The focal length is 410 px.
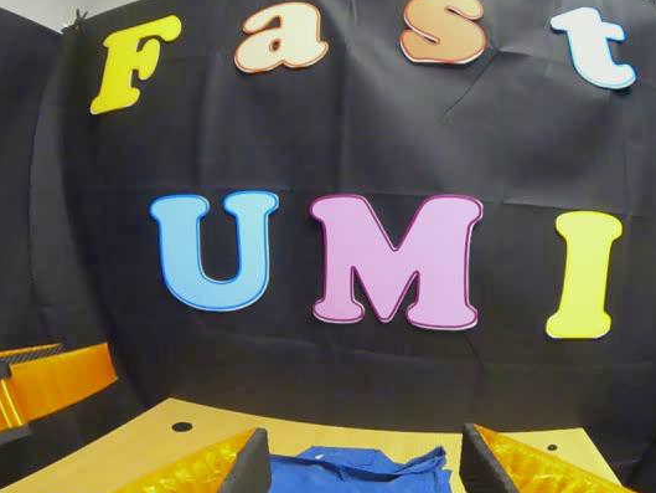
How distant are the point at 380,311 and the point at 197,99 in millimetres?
726

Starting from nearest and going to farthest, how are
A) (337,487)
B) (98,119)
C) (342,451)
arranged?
(337,487)
(342,451)
(98,119)

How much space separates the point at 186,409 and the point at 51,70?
134.1cm

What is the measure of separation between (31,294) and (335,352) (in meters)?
1.00

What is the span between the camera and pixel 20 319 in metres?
0.98

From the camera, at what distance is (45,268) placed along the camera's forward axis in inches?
40.20

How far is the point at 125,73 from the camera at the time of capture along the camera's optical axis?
951 millimetres

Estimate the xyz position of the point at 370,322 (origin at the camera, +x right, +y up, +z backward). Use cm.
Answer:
(9.1, -18.7, -84.8)

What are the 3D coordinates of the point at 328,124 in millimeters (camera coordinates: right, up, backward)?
(-3, 299, -829)

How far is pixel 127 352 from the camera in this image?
1.04 meters

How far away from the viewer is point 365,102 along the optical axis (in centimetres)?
80.2

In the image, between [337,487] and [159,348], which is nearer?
[337,487]

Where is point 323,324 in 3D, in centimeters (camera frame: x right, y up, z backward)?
(-1.2, -19.9, -87.9)

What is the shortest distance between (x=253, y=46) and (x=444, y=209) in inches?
24.84

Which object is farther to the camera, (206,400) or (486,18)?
(206,400)

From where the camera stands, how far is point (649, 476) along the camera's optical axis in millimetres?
637

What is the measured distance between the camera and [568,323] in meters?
0.74

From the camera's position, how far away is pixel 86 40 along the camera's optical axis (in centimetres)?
99.9

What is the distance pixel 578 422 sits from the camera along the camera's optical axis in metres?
0.74

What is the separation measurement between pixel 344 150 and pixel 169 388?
87.4 cm

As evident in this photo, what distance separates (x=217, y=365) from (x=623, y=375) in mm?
1023

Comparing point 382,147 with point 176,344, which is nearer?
point 382,147

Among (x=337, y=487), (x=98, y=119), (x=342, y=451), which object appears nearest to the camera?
(x=337, y=487)
